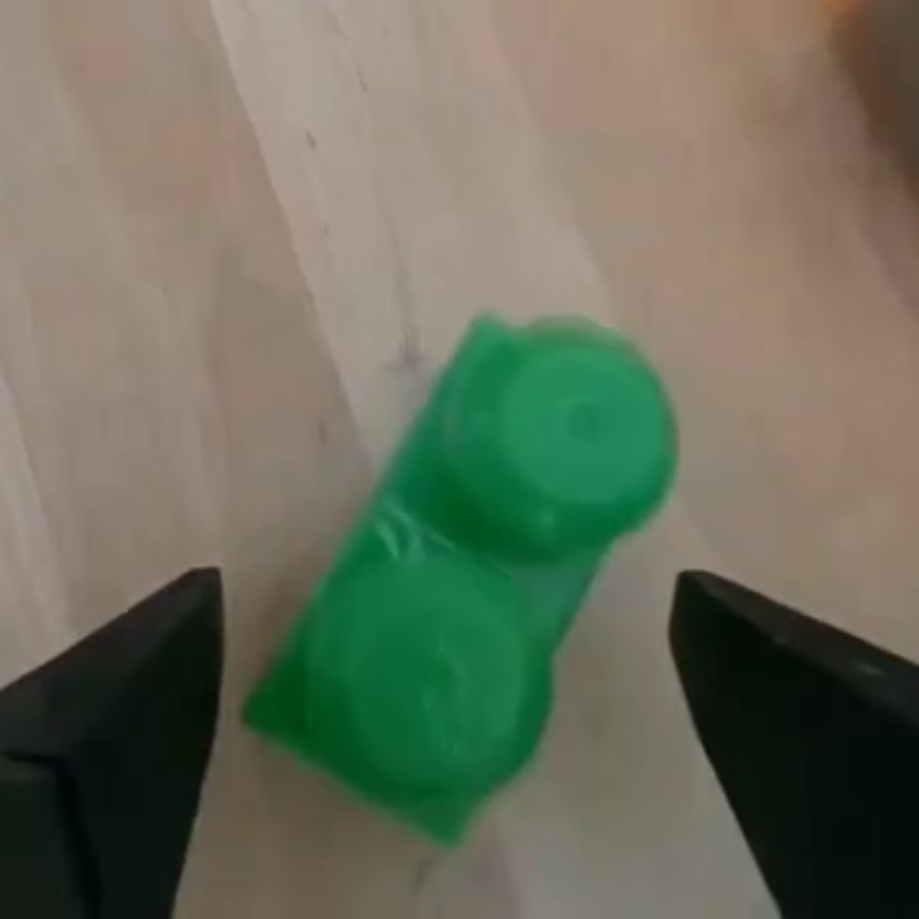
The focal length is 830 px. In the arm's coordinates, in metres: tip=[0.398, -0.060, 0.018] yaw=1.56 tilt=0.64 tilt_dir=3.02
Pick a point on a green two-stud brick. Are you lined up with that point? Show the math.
Green two-stud brick: pixel (465, 575)
Going straight down, the gripper lands at: (457, 605)
Error right in the image: about -0.003 m
Error up in the image: about 0.001 m
Image right, in the arm's axes = (cos(yaw), sin(yaw)) = (cos(1.56), sin(1.56)) = (0.011, 1.000)
Image up, in the arm's axes = (-sin(yaw), cos(yaw)) = (-1.000, 0.011)
Move = error right * image right + error up * image up = -0.003 * (0.011, 1.000) + 0.001 * (-1.000, 0.011) = (-0.001, -0.003) m
New position = tip + move = (0.398, -0.060) + (-0.001, -0.003) = (0.397, -0.063) m
Length of the move = sqrt((-0.001)^2 + (-0.003)^2) = 0.003 m
Lined up (within 0.02 m)? 0.003 < 0.02, so yes
